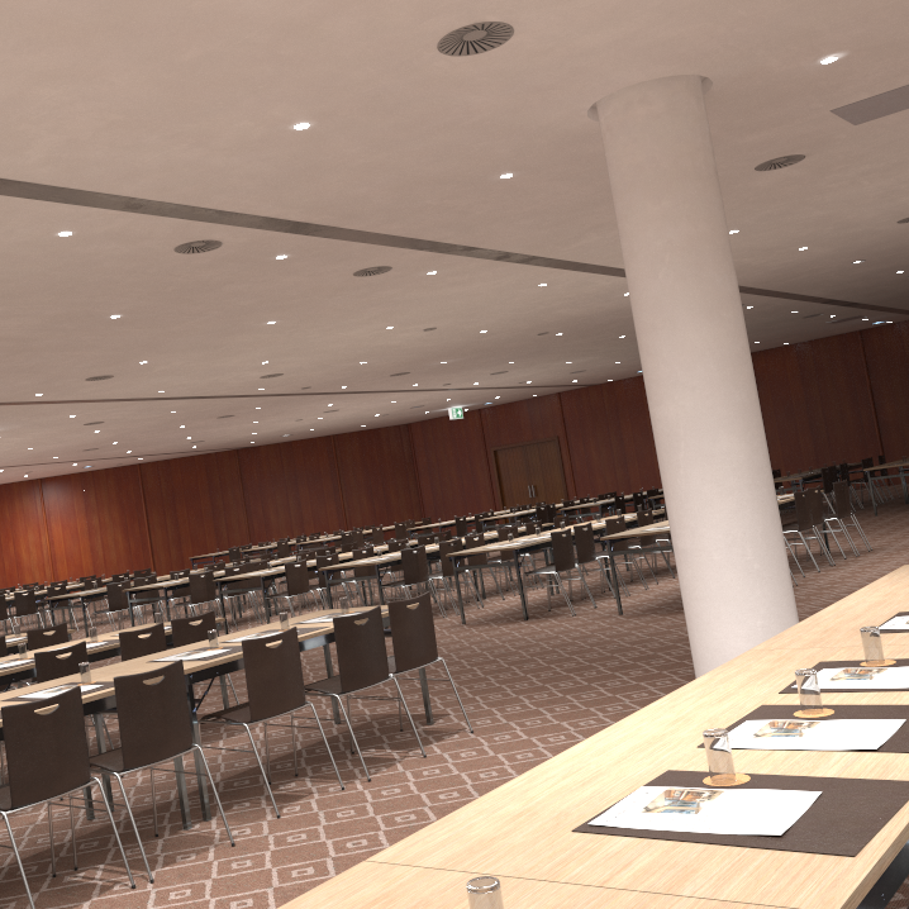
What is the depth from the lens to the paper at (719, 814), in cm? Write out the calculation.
Edge pixels: (589, 823), (820, 792)
Physical size across the line of sight ≈ 48.7 cm
Apparent size = √((820 - 589)² + (823 - 792)²) = 233 px
Focal length ≈ 1120 px
Depth = focal length × physical size / apparent size = 1120 × 48.7 / 233 = 234.1 cm
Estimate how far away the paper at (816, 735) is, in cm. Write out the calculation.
Edge pixels: (727, 735), (892, 735)
Physical size across the line of sight ≈ 41.3 cm
Apparent size = 892 - 727 = 165 px
Depth = focal length × physical size / apparent size = 1120 × 41.3 / 165 = 280.3 cm
